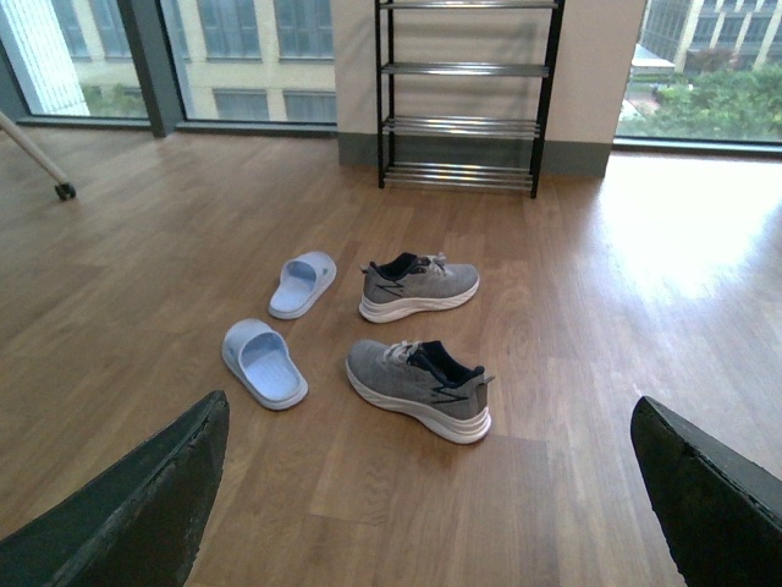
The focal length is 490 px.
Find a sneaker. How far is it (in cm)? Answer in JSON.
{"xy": [413, 379], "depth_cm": 75.8}
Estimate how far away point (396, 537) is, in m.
0.608
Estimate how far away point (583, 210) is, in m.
1.484
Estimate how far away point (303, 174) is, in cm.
179.4
